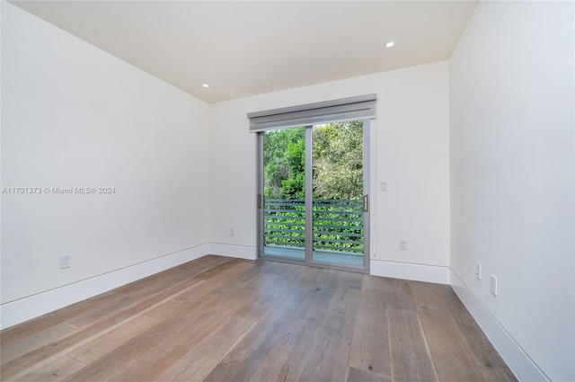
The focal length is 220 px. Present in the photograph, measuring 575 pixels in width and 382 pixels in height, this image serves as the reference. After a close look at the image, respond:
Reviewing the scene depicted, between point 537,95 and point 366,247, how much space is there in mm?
2130

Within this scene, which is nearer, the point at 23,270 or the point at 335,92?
the point at 23,270

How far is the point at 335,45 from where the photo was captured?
2213 millimetres

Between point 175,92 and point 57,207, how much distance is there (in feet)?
6.52

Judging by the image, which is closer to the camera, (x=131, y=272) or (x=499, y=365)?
(x=499, y=365)

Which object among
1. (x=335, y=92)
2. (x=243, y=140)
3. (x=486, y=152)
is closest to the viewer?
(x=486, y=152)

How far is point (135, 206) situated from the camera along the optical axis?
8.66ft

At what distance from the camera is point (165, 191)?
3033 millimetres

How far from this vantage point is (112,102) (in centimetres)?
240

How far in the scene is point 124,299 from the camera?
214 cm

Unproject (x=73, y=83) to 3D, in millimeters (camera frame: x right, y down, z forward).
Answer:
(-2004, -1009, 2086)

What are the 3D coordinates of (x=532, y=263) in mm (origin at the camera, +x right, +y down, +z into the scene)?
(1251, 372, 1140)

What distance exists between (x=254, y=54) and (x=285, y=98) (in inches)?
37.0

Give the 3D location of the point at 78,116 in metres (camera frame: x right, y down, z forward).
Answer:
(-1.99, -0.71, 2.13)

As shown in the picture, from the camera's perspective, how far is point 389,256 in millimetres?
2723

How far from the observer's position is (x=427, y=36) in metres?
2.09

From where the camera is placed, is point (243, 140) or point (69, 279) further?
point (243, 140)

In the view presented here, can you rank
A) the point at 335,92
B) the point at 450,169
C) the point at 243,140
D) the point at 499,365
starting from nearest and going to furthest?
1. the point at 499,365
2. the point at 450,169
3. the point at 335,92
4. the point at 243,140

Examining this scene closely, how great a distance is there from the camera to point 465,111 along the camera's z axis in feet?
6.61

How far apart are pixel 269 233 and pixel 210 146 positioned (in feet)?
5.75

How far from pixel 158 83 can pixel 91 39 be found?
2.60 feet

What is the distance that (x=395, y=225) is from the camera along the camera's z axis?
2707mm

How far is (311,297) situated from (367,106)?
2.31m
